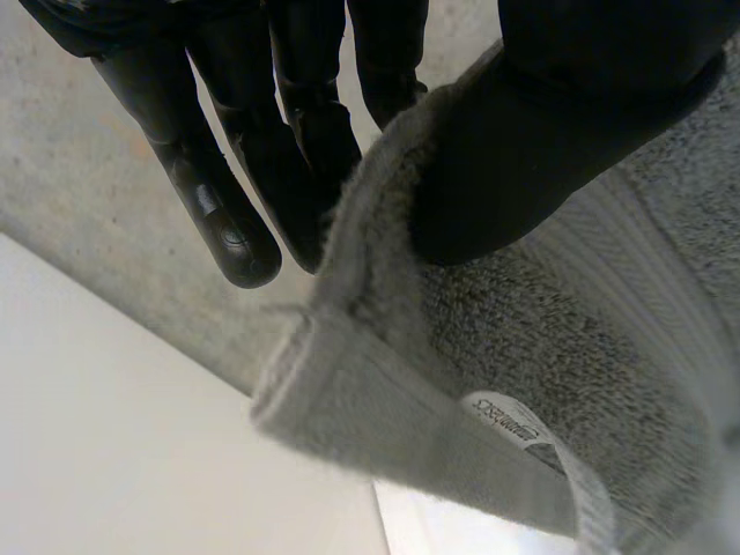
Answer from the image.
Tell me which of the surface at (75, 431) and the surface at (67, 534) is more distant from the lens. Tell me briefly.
The surface at (75, 431) sits farther back.
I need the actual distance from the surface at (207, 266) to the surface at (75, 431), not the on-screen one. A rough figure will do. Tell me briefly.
Straight line: 29 cm.
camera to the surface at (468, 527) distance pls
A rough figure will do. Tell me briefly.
It's 49 cm away.
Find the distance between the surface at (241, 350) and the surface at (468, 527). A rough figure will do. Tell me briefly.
Around 42 cm, point to point.
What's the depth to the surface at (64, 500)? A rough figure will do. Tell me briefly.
The surface at (64, 500) sits about 44 cm away.
